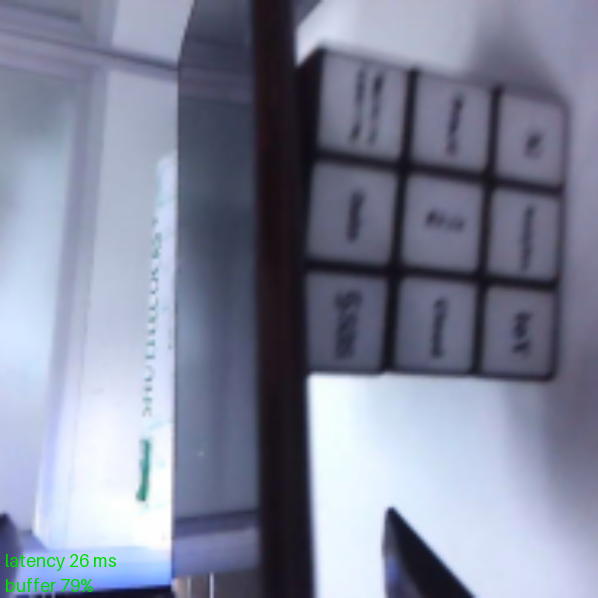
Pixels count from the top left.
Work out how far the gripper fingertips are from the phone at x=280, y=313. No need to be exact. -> ~4 centimetres.
